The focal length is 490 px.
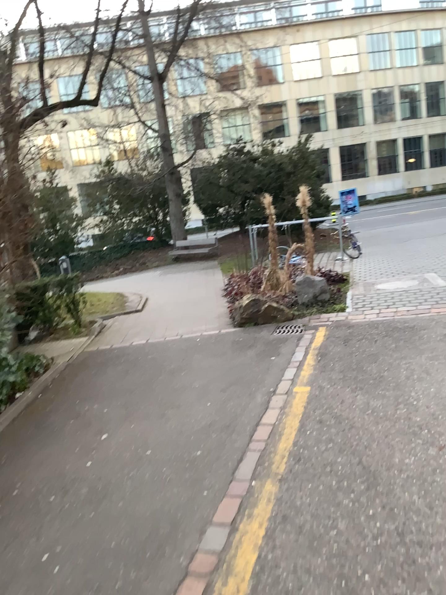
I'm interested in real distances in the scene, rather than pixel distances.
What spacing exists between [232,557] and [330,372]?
247 centimetres

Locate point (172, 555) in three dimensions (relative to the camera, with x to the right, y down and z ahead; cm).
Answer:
(-23, 123, 229)

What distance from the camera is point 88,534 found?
2.52 m

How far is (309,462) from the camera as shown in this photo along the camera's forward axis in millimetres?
2938

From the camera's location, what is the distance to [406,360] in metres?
4.44

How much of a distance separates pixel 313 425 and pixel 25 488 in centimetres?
192

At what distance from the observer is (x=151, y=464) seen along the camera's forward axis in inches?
125

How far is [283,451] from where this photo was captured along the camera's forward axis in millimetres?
3131

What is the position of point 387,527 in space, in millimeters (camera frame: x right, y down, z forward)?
(756, 1077, 2242)

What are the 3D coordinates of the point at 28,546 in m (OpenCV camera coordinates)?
(-0.98, 1.29, 2.48)

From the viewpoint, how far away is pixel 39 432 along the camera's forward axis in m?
3.92

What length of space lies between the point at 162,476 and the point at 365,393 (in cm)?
174

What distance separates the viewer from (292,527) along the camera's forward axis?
7.74ft

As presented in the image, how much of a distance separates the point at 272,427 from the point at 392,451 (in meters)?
0.88

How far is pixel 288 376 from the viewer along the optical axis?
14.8 feet

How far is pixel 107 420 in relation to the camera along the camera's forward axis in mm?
4012
